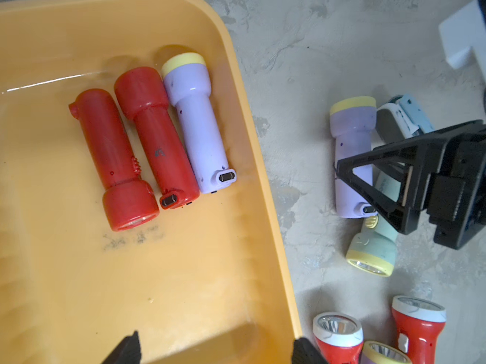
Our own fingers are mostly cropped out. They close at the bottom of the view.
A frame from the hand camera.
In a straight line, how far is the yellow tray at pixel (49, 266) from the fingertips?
21.7 cm

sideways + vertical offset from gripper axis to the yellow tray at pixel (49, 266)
left by 16.3 cm, down by 6.2 cm

